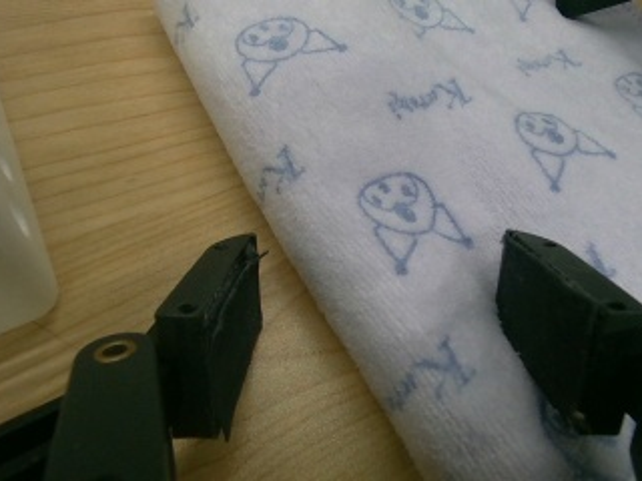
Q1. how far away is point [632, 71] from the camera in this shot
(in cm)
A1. 14.1 cm.

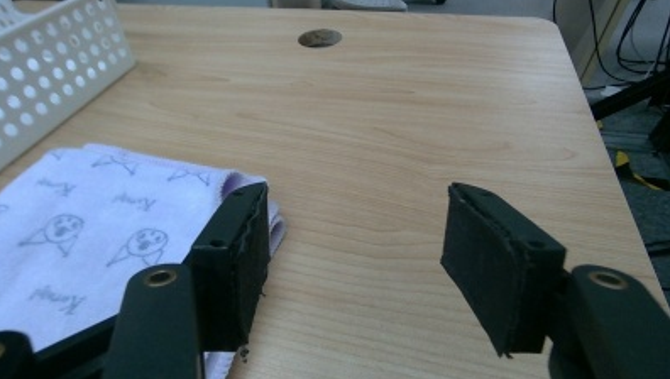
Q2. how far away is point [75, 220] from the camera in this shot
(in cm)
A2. 19.8 cm.

